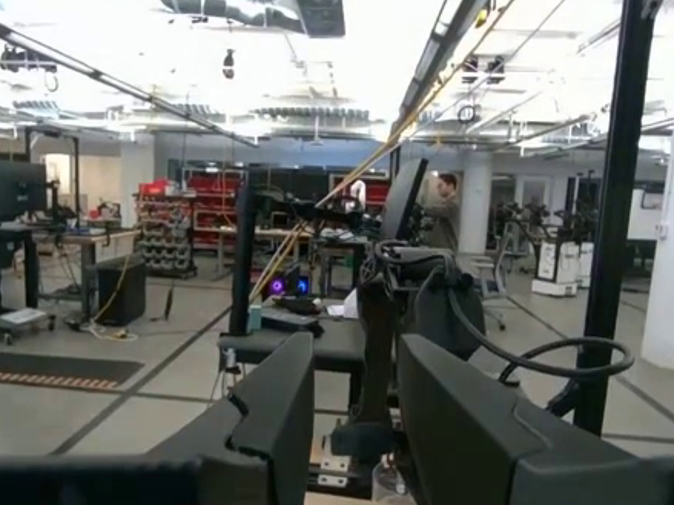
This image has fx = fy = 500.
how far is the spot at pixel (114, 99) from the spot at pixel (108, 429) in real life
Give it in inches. About 146.9in
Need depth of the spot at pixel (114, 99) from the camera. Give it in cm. About 510.9cm
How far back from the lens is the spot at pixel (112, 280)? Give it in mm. About 4283mm
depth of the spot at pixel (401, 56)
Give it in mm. About 4914mm
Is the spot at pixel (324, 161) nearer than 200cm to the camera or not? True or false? False
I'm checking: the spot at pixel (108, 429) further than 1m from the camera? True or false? True
